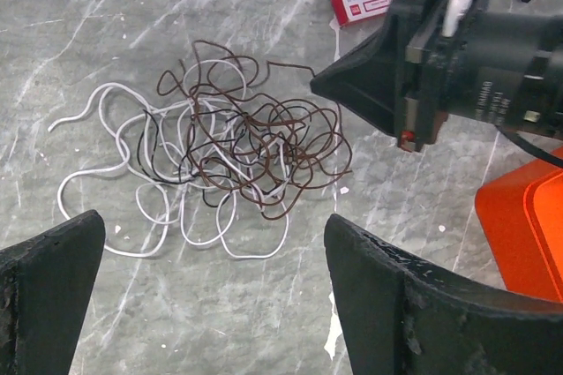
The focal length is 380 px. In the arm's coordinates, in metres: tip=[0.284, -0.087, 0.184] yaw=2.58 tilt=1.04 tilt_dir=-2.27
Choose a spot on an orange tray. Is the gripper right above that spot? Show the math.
Orange tray: pixel (521, 202)
Going straight down, the gripper lands at: (172, 222)
Offset right in the picture ≈ 0.304 m
Offset up in the picture ≈ 0.021 m
Picture right, in the arm's axes = (cos(yaw), sin(yaw)) = (cos(2.58), sin(2.58)) = (-0.846, 0.533)
Picture up, in the arm's axes = (-sin(yaw), cos(yaw)) = (-0.533, -0.846)
Move = offset right × picture right + offset up × picture up = 0.304 × (-0.846, 0.533) + 0.021 × (-0.533, -0.846) = (-0.268, 0.144) m
Target = tip + move = (0.284, -0.087) + (-0.268, 0.144) = (0.016, 0.057) m
Length of the move = √((-0.268)² + 0.144²) = 0.304 m
Lined up (within 0.02 m)? 0.304 ≥ 0.02, so no
